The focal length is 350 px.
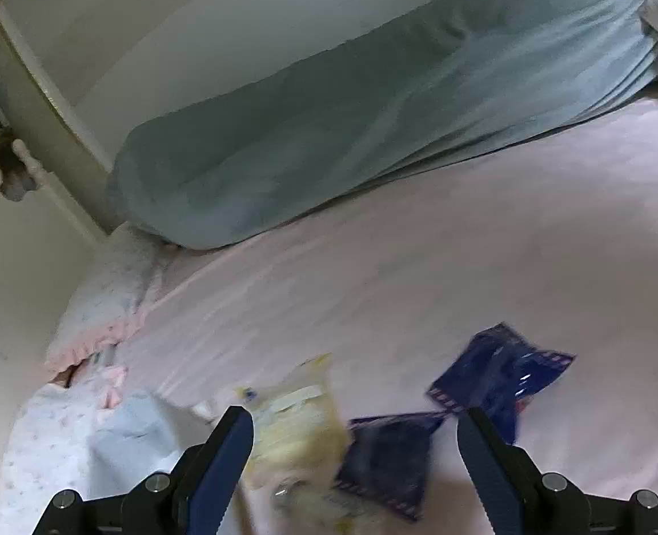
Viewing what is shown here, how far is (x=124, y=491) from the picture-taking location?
0.236m

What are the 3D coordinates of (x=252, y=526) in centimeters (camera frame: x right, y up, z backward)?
(-6.5, -20.2, -22.0)

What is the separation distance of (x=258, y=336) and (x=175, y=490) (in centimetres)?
34.3

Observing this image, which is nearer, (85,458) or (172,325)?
(85,458)

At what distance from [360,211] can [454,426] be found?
34.1 cm

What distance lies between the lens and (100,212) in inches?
44.04

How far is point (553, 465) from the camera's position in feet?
0.506

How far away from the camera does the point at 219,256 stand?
2.146ft

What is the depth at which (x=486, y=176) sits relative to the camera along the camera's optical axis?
408 mm

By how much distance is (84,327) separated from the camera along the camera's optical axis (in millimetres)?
636

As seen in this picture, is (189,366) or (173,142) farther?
(173,142)

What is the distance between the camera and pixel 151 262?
799mm

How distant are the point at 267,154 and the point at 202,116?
225 mm

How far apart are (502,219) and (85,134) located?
1281mm

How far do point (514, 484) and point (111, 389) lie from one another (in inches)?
23.58

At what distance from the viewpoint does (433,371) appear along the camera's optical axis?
0.253 meters

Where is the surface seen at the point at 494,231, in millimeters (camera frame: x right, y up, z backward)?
(167, 41, -330)

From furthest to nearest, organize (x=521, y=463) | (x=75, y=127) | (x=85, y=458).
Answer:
1. (x=75, y=127)
2. (x=85, y=458)
3. (x=521, y=463)

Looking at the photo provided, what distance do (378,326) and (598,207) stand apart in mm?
260

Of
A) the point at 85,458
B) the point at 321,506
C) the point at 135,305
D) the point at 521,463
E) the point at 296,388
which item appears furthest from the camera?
the point at 135,305

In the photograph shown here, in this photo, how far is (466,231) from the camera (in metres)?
0.351

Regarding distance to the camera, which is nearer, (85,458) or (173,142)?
(85,458)

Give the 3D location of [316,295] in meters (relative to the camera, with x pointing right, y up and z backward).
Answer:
(-0.014, -0.031, -0.400)
